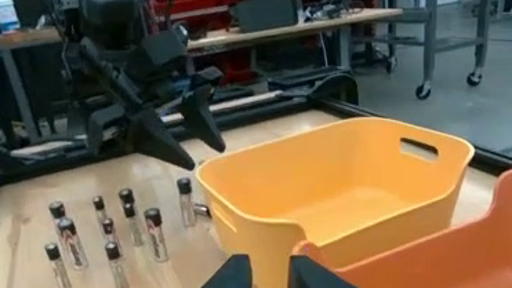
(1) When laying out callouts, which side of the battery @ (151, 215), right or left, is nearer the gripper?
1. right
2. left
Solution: 1
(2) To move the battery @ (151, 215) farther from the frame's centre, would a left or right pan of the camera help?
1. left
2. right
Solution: 2
